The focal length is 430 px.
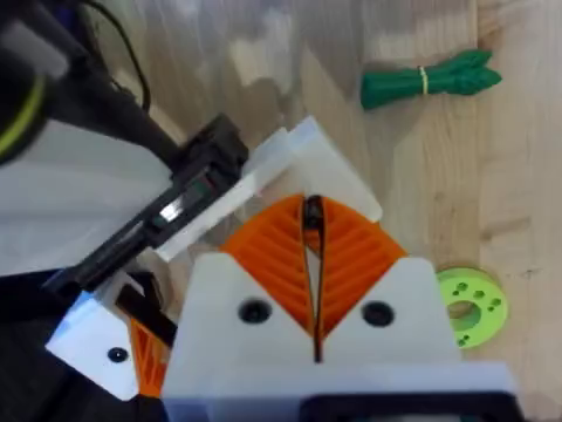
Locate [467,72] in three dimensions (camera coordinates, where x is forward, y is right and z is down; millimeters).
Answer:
(298, 134, -99)

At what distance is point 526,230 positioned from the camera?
0.38 metres

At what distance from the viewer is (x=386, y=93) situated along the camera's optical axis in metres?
0.31

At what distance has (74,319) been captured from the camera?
211 mm

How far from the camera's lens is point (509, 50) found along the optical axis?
31.2 cm

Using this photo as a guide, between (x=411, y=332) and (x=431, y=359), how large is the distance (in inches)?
0.41

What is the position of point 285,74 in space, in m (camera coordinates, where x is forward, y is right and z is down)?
(0.331, 0.003, -0.106)

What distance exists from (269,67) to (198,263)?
218 mm

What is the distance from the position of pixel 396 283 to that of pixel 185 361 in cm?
7.3

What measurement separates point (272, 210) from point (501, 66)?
0.24 meters

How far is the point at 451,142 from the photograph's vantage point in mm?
345

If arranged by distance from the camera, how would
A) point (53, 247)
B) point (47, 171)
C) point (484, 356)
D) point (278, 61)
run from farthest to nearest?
point (484, 356) → point (278, 61) → point (53, 247) → point (47, 171)

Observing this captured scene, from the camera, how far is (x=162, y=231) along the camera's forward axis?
6.90 inches

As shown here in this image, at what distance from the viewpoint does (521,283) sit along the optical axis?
39.9 cm

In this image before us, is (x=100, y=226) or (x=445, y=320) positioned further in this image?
(x=100, y=226)

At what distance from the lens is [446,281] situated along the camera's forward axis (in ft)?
1.26

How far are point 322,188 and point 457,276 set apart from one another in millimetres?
250

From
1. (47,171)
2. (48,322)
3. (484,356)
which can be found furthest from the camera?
(48,322)

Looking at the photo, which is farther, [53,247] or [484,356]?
[484,356]

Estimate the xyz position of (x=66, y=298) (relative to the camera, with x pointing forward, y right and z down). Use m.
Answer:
(0.190, -0.092, 0.038)

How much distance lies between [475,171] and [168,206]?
0.28 m

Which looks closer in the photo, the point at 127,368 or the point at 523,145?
the point at 127,368

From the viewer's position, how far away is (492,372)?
0.09m
